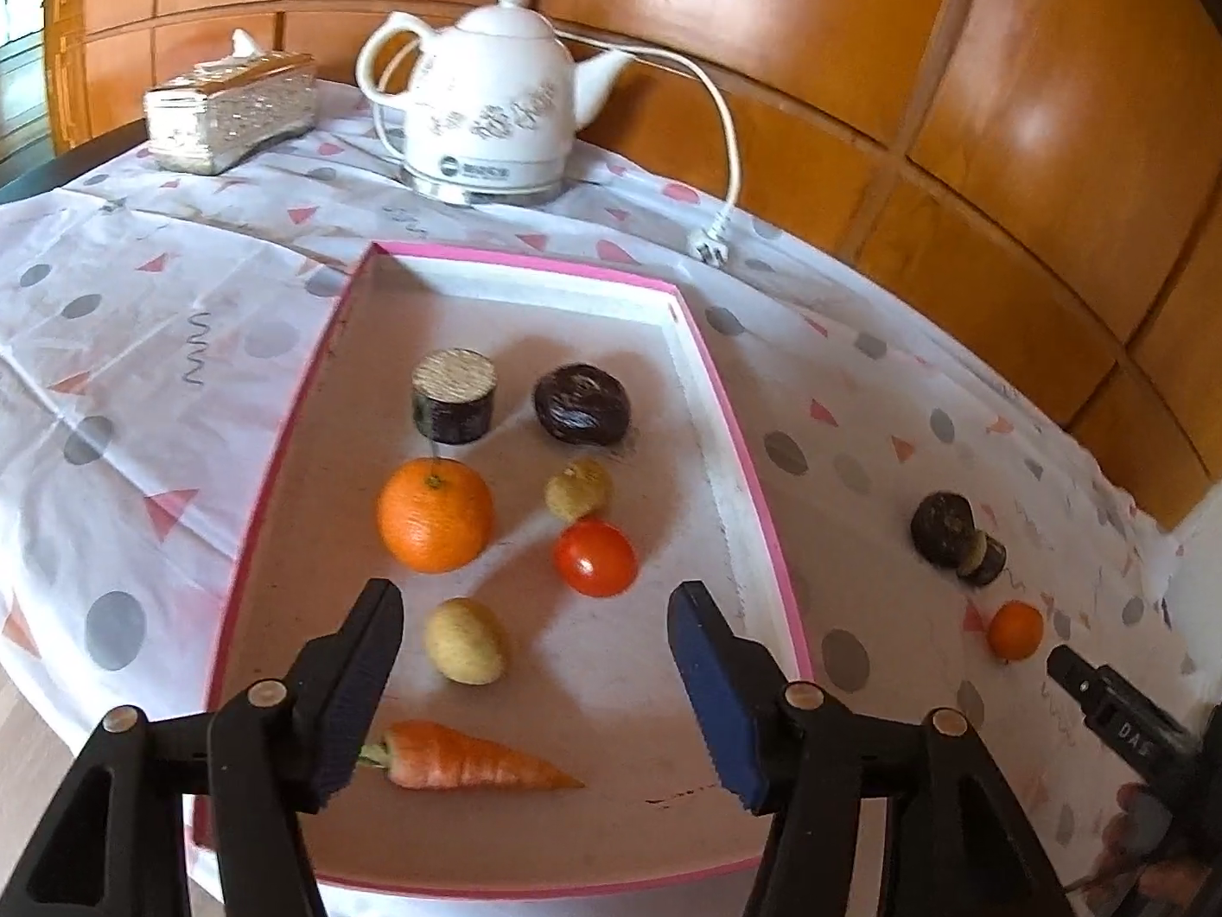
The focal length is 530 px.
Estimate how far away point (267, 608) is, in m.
0.16
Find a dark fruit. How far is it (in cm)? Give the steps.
Location: (578, 402)
Endpoints: (534, 404), (629, 404)
Span in pixels = 629 - 534 = 95 px
Physical span ≈ 4.2 cm
Distance = focal length * physical span / span in pixels = 530 * 4.2 / 95 = 23.4 cm
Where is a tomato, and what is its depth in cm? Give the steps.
Location: (597, 562)
Endpoints: (566, 529), (625, 589)
Span in pixels = sqrt((625 - 566)^2 + (589 - 529)^2) = 84 px
Physical span ≈ 3.0 cm
Distance = focal length * physical span / span in pixels = 530 * 3.0 / 84 = 18.9 cm
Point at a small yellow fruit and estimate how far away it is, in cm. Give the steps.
Location: (462, 636)
Endpoints: (424, 641), (504, 641)
Span in pixels = 504 - 424 = 80 px
Physical span ≈ 2.4 cm
Distance = focal length * physical span / span in pixels = 530 * 2.4 / 80 = 15.9 cm
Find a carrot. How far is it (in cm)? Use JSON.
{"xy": [419, 753], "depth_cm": 12.6}
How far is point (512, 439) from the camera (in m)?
0.24
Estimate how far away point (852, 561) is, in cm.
23.2
